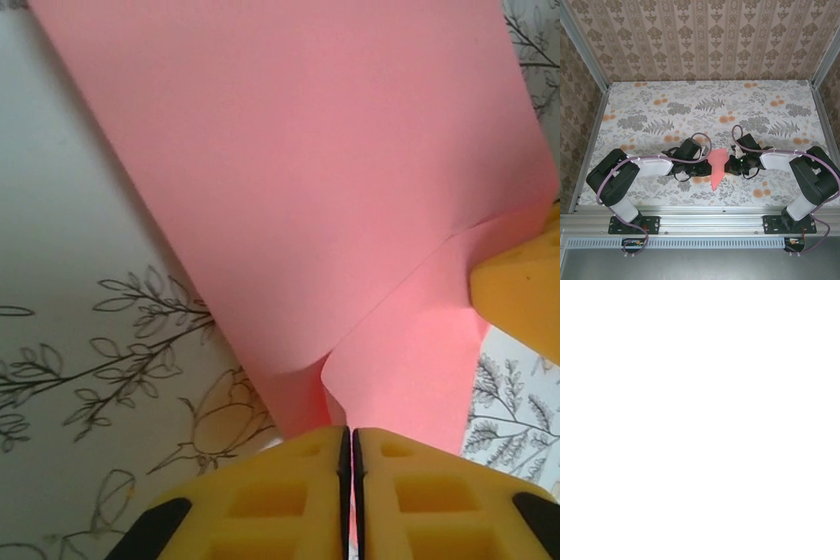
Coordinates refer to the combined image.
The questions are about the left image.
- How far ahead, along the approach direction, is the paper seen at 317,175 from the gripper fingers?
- Estimated 2.8 cm.
